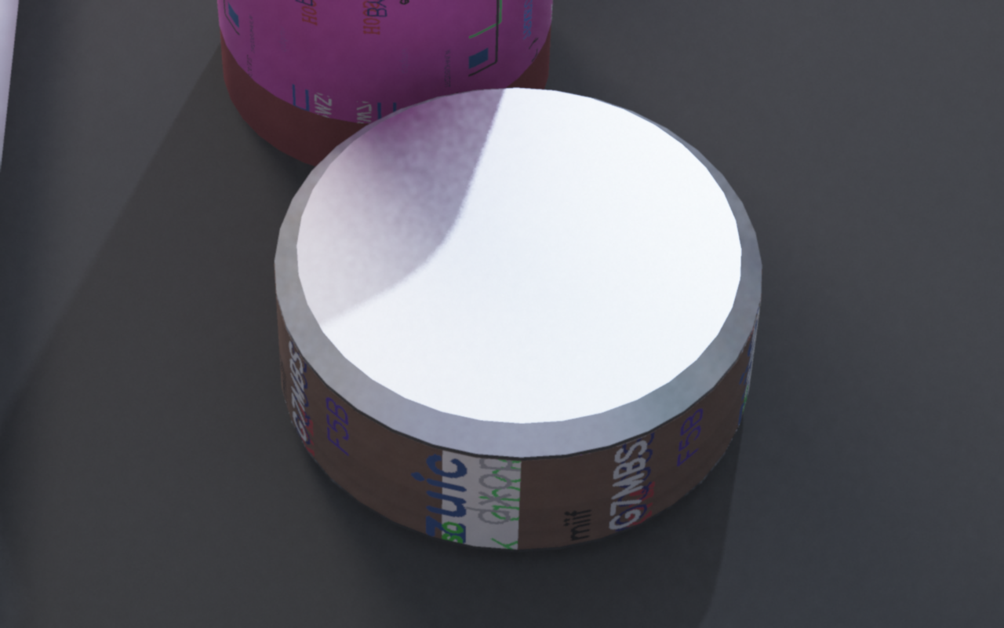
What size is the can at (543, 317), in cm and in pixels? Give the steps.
True size ≈ 8.3 cm
Edge pixels: (279, 334), (759, 305)
Size in pixels = √((759 − 279)² + (334 − 305)²) = 481 px
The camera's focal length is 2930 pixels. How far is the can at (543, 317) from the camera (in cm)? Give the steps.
Distance = focal length × true size / size in pixels = 2930 × 8.3 / 481 = 50.6 cm
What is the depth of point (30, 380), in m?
0.53
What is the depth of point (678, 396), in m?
0.49
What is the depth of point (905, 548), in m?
0.51
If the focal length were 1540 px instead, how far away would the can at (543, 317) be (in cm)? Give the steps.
Distance = focal length × true size / size in pixels = 1540 × 8.3 / 481 = 26.6 cm
